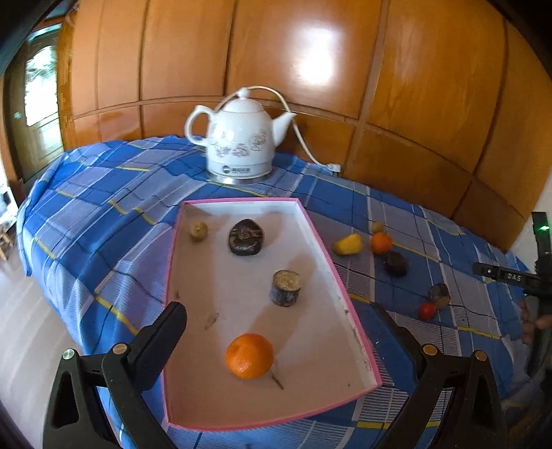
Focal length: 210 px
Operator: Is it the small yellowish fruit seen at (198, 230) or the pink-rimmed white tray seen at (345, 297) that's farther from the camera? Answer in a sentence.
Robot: That's the small yellowish fruit.
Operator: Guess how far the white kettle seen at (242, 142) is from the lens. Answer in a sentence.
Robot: It's 36.7 cm away.
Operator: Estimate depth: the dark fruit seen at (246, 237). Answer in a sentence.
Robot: That's 26.7 cm.
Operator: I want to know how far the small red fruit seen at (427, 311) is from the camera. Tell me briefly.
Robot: About 22.7 cm.
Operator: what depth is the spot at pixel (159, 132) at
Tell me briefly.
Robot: Approximately 62.6 cm.
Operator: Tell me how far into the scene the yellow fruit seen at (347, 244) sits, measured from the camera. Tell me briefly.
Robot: Roughly 29.7 cm from the viewpoint.
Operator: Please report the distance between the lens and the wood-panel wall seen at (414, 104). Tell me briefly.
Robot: Close to 35.5 cm.
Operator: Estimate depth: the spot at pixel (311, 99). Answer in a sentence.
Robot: The camera is 44.6 cm from the spot at pixel (311, 99).
